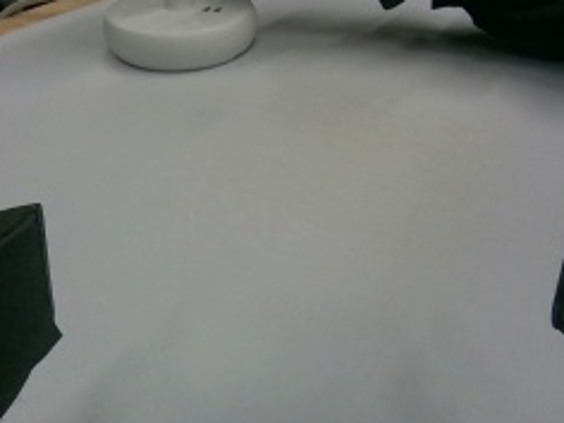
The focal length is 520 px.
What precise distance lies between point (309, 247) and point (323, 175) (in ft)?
0.181

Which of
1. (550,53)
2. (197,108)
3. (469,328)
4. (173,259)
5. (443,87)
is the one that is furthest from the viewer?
(550,53)

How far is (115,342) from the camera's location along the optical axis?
0.191m

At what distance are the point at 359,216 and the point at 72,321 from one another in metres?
0.135

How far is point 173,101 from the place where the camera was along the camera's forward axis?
13.32 inches

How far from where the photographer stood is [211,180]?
0.891ft

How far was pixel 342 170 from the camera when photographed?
27.9 cm

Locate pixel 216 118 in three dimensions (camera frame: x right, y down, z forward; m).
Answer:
(-0.041, -0.058, 0.322)

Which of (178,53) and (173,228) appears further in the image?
(178,53)

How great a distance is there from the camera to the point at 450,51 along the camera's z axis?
1.314 ft

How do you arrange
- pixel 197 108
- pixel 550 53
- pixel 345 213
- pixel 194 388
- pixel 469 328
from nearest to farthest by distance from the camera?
1. pixel 194 388
2. pixel 469 328
3. pixel 345 213
4. pixel 197 108
5. pixel 550 53

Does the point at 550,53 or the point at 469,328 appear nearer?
the point at 469,328

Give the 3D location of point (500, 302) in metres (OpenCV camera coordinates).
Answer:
(0.086, 0.036, 0.210)

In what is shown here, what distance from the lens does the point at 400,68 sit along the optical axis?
0.378 meters

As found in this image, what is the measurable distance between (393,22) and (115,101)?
0.818 ft

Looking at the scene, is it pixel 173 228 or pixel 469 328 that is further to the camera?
pixel 173 228

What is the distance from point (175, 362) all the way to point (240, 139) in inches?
5.97

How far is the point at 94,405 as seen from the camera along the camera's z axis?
0.172 metres

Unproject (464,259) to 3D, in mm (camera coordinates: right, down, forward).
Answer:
(78, 21, 228)

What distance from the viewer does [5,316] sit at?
76mm

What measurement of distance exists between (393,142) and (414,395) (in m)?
0.161

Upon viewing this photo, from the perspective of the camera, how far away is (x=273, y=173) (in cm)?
27.6

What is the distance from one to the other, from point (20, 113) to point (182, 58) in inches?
4.53
